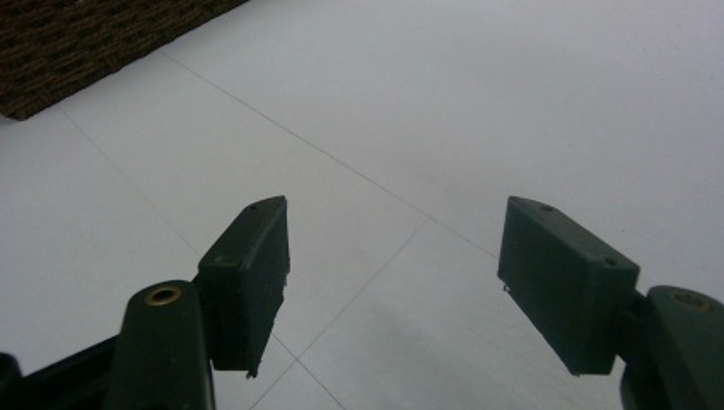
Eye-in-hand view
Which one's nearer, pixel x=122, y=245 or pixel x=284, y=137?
Pixel x=122, y=245
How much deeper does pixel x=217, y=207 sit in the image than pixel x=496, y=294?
4.9 cm
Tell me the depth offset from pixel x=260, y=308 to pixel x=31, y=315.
10.6 cm
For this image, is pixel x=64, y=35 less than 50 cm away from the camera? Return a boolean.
True
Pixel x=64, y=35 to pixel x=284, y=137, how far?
19.8 cm
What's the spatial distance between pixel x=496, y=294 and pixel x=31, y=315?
22.3 cm
